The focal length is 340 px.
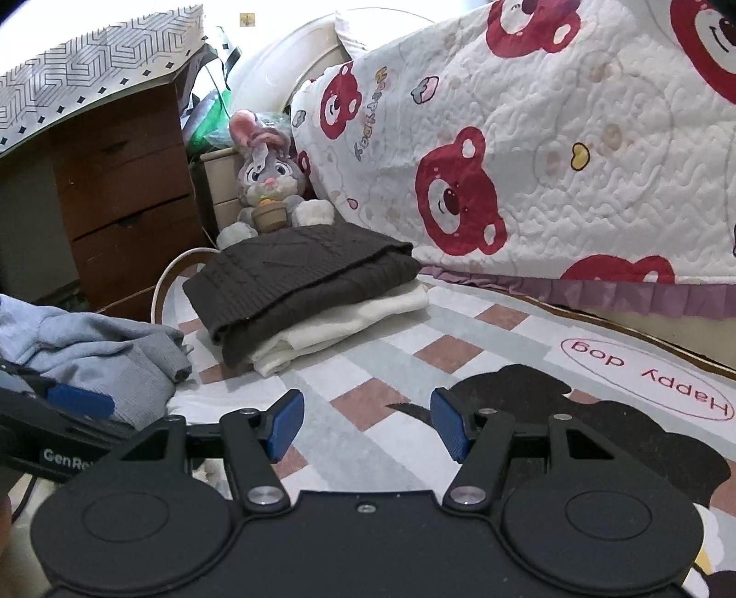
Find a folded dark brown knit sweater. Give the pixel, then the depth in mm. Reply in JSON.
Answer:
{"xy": [299, 272], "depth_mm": 484}

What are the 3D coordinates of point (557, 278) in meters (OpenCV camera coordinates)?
(0.305, -0.064, 0.490)

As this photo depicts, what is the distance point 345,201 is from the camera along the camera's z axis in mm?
883

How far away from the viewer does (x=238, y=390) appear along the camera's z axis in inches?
16.48

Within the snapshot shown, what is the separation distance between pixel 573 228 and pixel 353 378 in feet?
1.262

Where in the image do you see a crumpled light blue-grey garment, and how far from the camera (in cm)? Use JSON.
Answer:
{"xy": [92, 354], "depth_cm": 34.8}

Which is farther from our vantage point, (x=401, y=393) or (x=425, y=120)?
(x=425, y=120)

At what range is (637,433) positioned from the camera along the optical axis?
0.818 ft

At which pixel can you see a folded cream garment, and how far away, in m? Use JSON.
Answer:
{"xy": [350, 322], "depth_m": 0.476}

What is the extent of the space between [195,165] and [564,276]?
1.050 metres

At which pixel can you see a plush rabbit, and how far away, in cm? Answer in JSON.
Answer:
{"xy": [269, 184], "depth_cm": 85.4}

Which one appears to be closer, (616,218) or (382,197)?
(616,218)

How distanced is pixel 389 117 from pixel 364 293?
0.455 metres

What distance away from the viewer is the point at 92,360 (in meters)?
0.339

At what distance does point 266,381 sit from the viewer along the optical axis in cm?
43.2

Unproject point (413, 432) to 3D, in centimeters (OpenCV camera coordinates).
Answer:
(4.6, 11.3, 32.6)

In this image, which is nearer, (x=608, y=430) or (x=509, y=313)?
(x=608, y=430)

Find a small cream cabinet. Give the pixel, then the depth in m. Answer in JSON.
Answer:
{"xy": [221, 184], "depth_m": 0.939}

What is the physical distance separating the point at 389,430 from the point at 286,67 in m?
1.442

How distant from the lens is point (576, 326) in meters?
0.442

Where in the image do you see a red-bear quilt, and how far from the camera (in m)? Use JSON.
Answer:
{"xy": [552, 161], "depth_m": 0.422}

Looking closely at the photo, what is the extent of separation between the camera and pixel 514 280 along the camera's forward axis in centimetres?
56.7

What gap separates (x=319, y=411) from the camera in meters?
0.375
